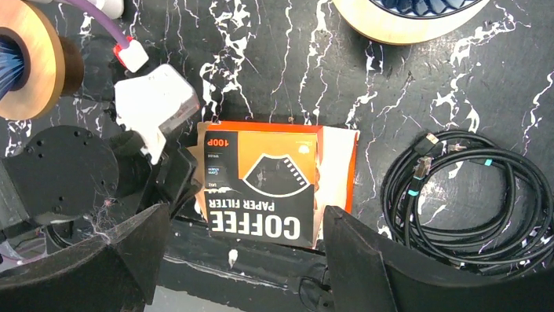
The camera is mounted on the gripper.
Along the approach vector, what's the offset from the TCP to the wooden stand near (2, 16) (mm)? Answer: Approx. 244 mm.
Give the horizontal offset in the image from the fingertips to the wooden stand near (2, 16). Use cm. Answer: 23.8 cm left.
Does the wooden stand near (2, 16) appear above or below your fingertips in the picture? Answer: Above.
